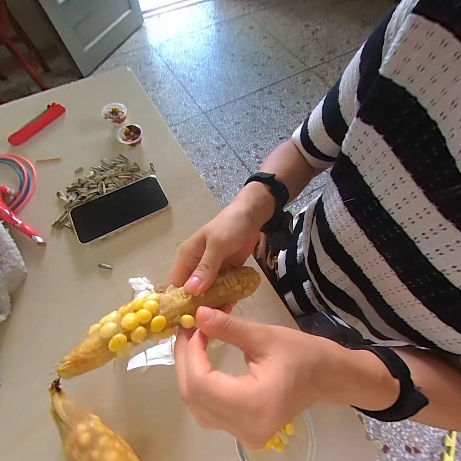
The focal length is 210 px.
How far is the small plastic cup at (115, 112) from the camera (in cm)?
40.3
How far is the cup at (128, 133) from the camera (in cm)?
39.1
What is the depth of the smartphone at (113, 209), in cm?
34.8
